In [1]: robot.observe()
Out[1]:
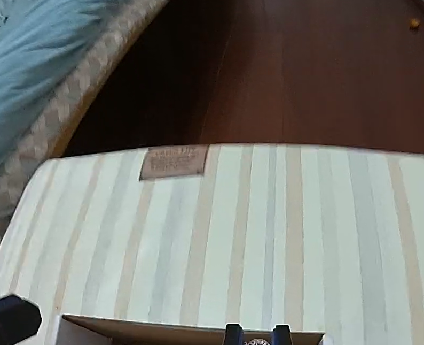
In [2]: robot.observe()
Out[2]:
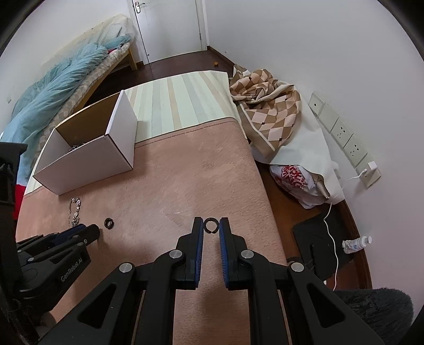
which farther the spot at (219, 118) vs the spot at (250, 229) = The spot at (219, 118)
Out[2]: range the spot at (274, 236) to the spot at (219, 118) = 19.3 cm
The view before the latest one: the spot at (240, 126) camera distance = 104.4 cm
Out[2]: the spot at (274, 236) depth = 15.5 cm
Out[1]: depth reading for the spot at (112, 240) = 31.3 cm
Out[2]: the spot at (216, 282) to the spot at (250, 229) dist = 6.4 cm
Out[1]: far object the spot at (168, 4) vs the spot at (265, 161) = The spot at (168, 4)
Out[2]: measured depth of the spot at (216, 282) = 13.5 cm
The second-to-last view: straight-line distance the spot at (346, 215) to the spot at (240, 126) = 80.4 cm
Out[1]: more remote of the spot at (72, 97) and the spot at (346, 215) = The spot at (72, 97)
